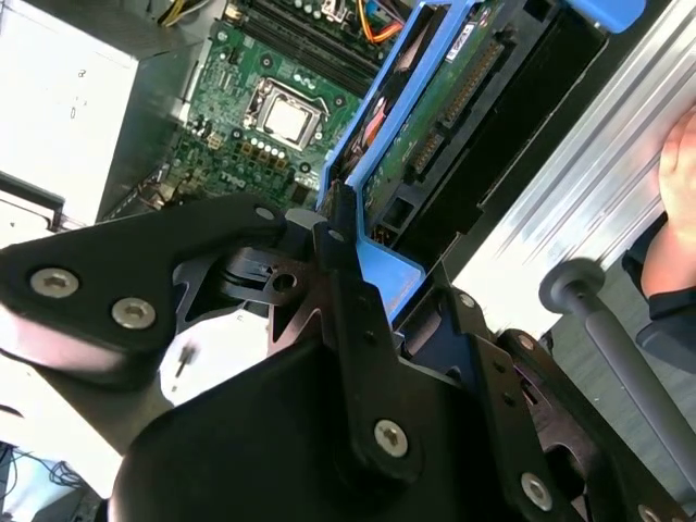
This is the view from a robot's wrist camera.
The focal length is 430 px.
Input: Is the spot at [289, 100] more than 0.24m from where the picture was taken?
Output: Yes.
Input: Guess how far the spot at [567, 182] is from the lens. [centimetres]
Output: 47.7
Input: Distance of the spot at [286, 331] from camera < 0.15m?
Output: Yes.
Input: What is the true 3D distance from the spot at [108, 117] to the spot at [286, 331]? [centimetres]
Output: 24.9
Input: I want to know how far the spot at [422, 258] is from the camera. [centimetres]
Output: 14.1
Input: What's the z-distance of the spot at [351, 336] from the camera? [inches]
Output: 3.2
